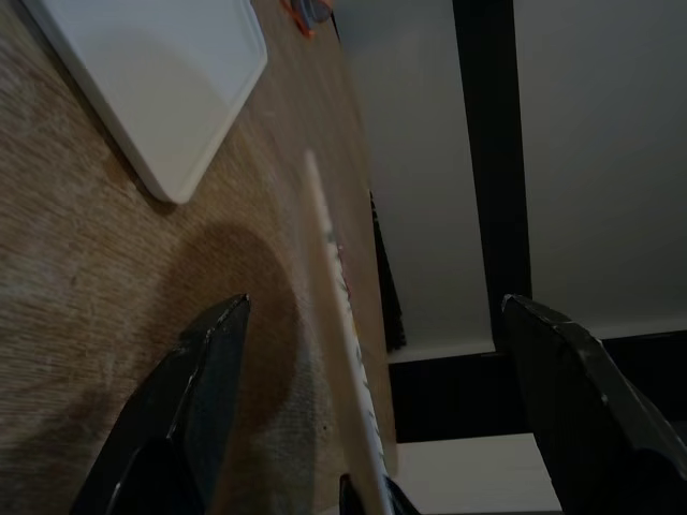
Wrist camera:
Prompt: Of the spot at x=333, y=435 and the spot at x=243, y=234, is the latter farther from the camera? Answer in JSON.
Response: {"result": false}

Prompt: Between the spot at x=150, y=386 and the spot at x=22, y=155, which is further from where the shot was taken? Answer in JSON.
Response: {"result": "spot at x=22, y=155"}

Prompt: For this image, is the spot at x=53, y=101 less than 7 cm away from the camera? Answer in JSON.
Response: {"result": false}

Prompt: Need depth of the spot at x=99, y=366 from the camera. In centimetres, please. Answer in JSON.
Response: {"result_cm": 12}

